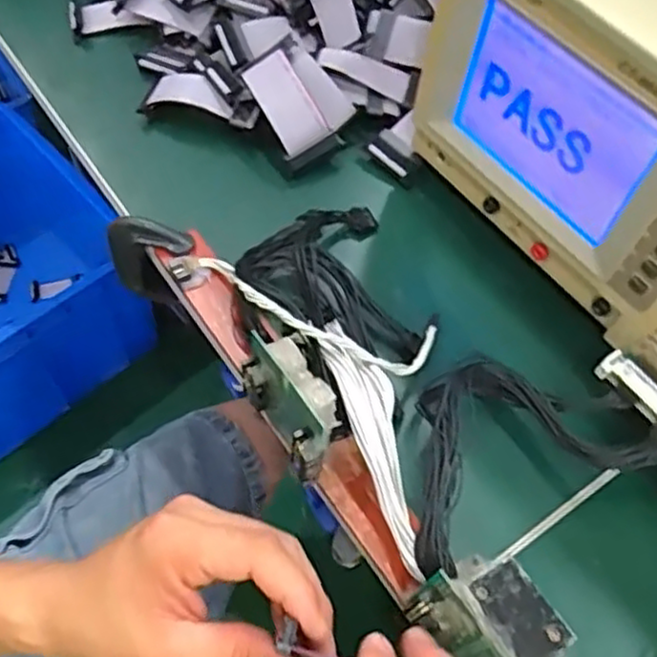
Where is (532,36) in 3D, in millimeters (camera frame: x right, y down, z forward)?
(103, -148, 366)

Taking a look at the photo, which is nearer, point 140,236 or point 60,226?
point 140,236

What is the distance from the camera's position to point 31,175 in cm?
123.3

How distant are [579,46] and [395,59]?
0.222 m

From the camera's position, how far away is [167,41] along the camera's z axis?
0.559m

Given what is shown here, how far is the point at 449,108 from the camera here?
0.442m

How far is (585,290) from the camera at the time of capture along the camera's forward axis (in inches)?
17.20

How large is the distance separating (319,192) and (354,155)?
4.0 cm

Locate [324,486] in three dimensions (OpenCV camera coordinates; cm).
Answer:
(-0.3, 8.6, 38.8)

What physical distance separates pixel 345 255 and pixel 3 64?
55.56 inches

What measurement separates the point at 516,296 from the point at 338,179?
0.146m

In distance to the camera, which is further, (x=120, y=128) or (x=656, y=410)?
(x=120, y=128)

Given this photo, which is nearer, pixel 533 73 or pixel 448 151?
pixel 533 73

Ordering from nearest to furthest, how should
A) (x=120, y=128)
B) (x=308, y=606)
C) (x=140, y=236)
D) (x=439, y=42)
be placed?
(x=308, y=606)
(x=439, y=42)
(x=140, y=236)
(x=120, y=128)

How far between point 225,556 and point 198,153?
0.325m

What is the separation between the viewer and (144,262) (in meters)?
0.477

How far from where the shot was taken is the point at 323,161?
1.657 ft

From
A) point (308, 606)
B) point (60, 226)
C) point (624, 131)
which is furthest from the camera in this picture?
point (60, 226)

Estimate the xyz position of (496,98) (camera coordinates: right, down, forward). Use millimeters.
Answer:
(96, -133, 414)

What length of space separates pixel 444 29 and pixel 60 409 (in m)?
0.981

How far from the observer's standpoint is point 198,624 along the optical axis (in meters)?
0.319

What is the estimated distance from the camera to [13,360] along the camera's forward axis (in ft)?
3.304

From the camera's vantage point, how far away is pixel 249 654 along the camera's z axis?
31.7cm
